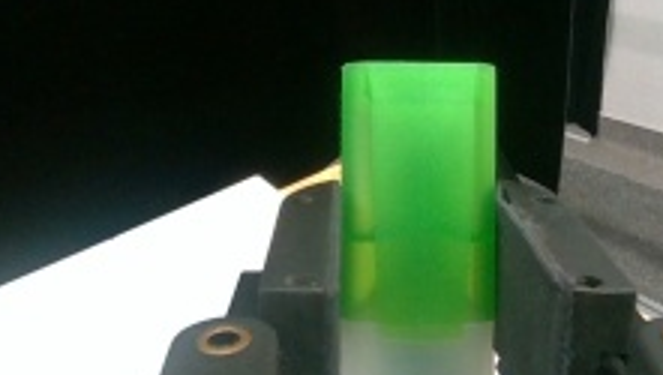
If I'm looking through this camera, how far away is the highlighter seen at (x=415, y=202)? Roughly is fine. Spell it out.
Answer: Eighty-seven millimetres
distance camera pixel (x=109, y=157)
Roughly is fine. Spell it out.
Answer: One thousand one hundred sixty-eight millimetres
How far is the highlighter seen at (x=415, y=202) away from pixel (x=529, y=145)? Roughly is fine. Spell it out.
Answer: One thousand three hundred twenty-six millimetres
Which one is closer to the lens, pixel (x=121, y=331) or pixel (x=529, y=145), in this image?
Answer: Pixel (x=121, y=331)
Depth order question: does pixel (x=70, y=310) come after pixel (x=220, y=100) going away from the camera? Return a boolean.
Answer: False
Work out how far pixel (x=121, y=337) is from the camera's viewpoint. Roughly is fine. Spell it out.
Answer: Three hundred eighty-five millimetres
Along the viewing direction, how far away is pixel (x=37, y=370)? Roughly is fine. Spell it out.
Answer: Three hundred seventy millimetres
